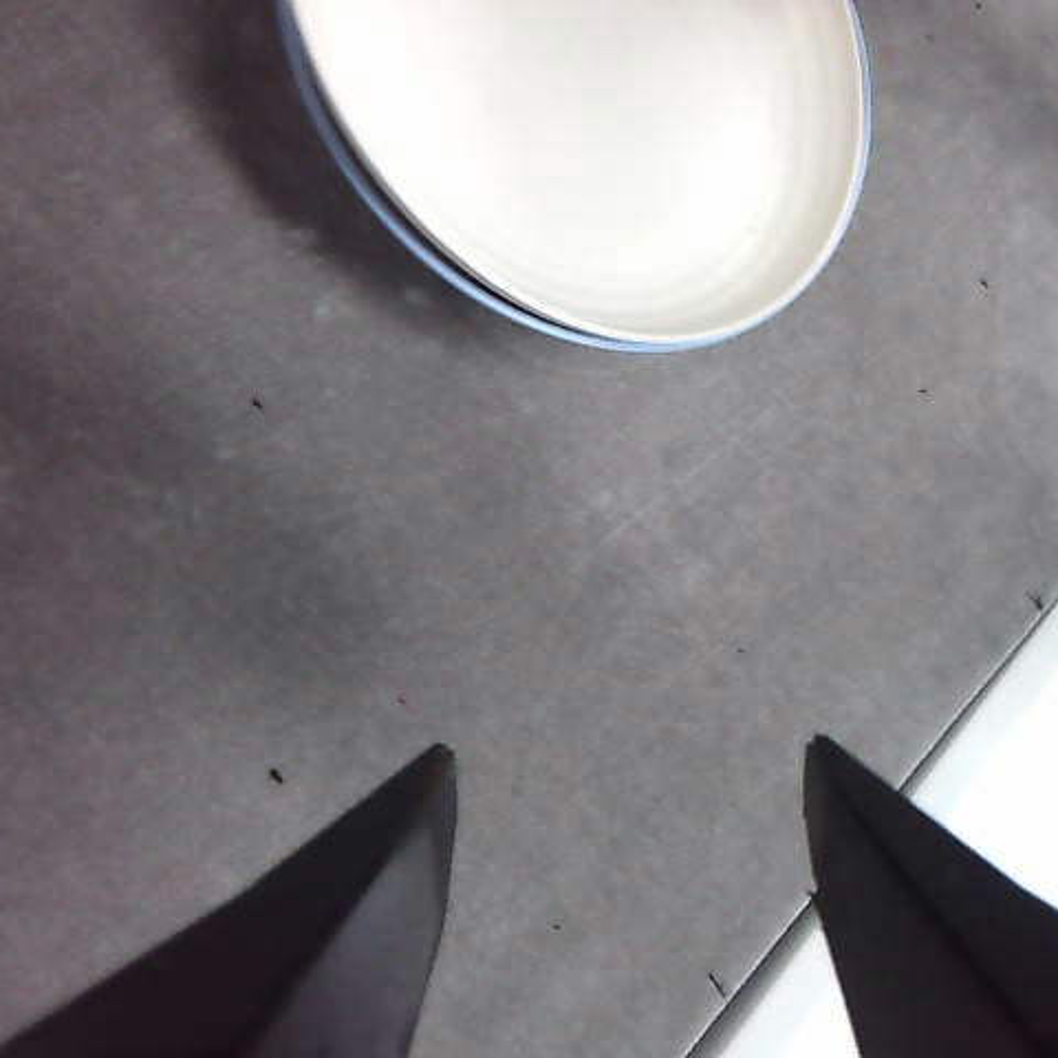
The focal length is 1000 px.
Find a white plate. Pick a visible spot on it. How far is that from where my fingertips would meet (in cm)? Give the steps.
Where the fingertips would meet: at (641, 770), depth ≈ 12.3 cm
White plate: at (574, 157), depth ≈ 37.2 cm
Forward = object depth - fingertip depth = 37.2 - 12.3 = 24.9 cm
Right of the fingertips ≈ -2.3 cm
Down from the fingertips ≈ -16.8 cm
Distance = √(forward² + right² + down²) = √(24.9² + (-2.3)² + (-16.8)²) = 30.1 cm
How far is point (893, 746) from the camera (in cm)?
39.2
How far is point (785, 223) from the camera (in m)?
0.382
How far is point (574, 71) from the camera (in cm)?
37.7
